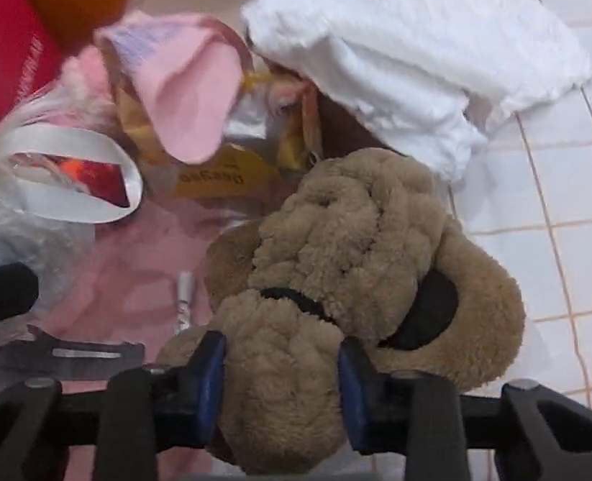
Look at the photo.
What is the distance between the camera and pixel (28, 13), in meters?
0.275
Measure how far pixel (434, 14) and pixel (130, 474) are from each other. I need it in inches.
13.2
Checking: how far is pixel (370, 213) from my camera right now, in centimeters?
15.6
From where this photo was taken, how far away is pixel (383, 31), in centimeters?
22.4
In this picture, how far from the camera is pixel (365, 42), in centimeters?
19.5
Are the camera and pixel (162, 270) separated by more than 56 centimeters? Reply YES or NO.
NO
